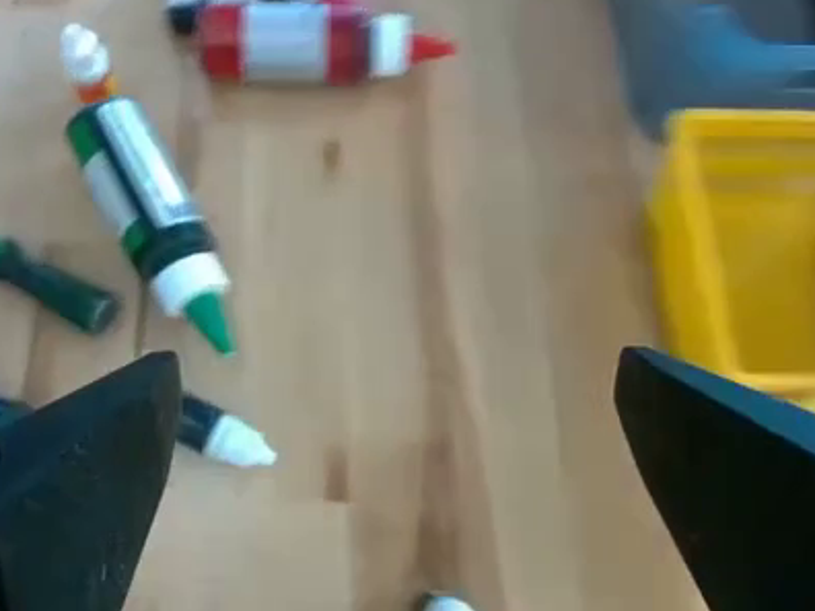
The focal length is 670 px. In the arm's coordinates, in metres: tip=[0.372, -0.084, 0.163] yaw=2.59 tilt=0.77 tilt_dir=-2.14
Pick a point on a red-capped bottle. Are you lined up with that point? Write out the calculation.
Red-capped bottle: pixel (293, 42)
Spot straight below the gripper: (369, 488)
Gap right in the image: about -0.035 m
Gap up in the image: about 0.187 m
Image right, in the arm's axes = (cos(yaw), sin(yaw)) = (cos(2.59), sin(2.59)) = (-0.852, 0.524)
Image up, in the arm's axes = (-sin(yaw), cos(yaw)) = (-0.524, -0.852)
Move = gap right * image right + gap up * image up = -0.035 * (-0.852, 0.524) + 0.187 * (-0.524, -0.852) = (-0.068, -0.178) m
New position = tip + move = (0.372, -0.084) + (-0.068, -0.178) = (0.304, -0.262) m
Distance to move = sqrt((-0.068)^2 + (-0.178)^2) = 0.191 m
Lined up (within 0.02 m)? 0.191 >= 0.02, so no
